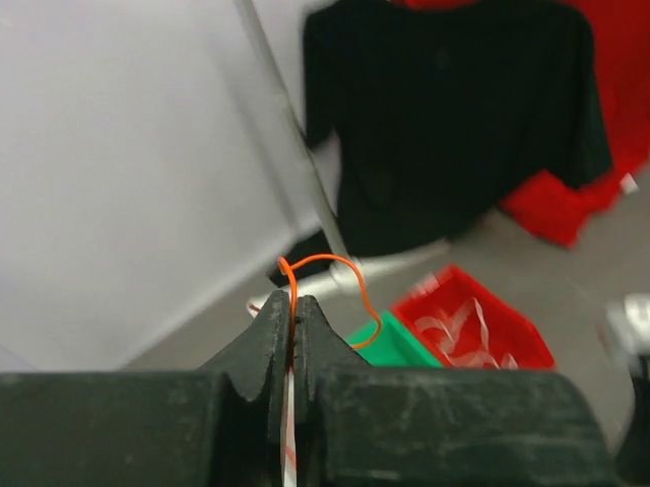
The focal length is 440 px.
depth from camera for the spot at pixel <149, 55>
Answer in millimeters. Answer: About 597mm.
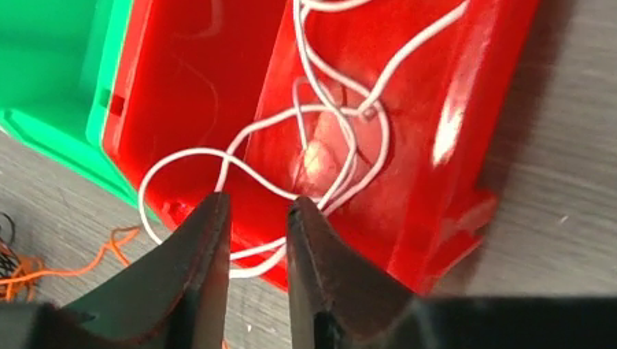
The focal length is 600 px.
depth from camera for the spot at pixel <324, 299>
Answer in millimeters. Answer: About 82mm.
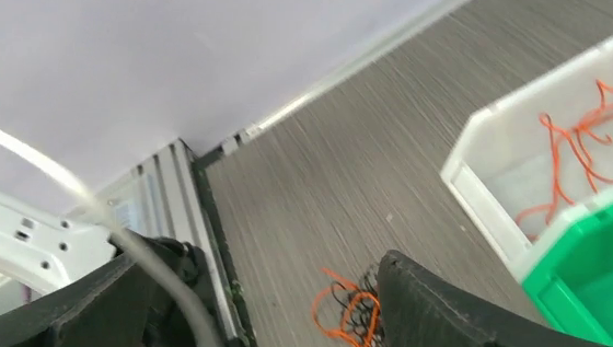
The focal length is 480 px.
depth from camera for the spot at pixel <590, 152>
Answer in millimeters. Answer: About 414mm.
